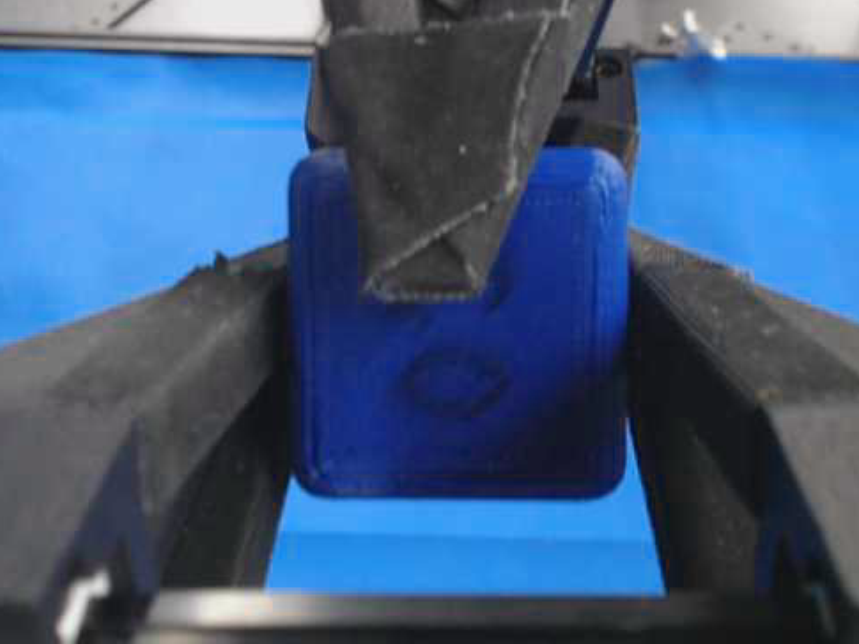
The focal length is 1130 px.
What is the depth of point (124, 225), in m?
0.598
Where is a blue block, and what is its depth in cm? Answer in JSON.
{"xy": [457, 379], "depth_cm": 13.7}
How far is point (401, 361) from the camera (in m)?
0.136
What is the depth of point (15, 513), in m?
0.077
